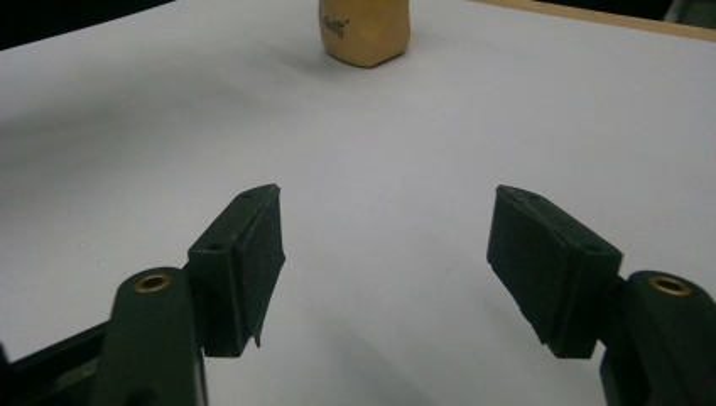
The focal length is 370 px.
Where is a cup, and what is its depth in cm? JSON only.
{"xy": [363, 32], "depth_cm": 29.5}
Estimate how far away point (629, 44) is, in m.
0.308
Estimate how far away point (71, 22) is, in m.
0.516
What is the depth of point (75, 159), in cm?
25.5
